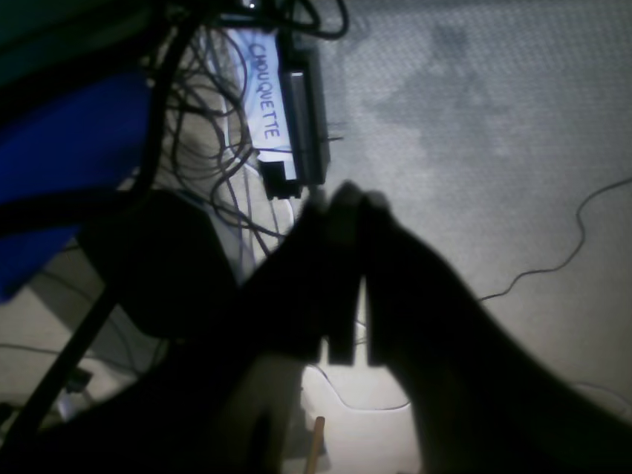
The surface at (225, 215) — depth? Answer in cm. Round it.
77 cm
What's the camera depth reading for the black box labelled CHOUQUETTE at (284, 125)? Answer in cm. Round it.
64 cm
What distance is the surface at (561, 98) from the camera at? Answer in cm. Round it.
56 cm
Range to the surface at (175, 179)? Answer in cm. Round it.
73 cm
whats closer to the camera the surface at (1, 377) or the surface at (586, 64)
the surface at (586, 64)
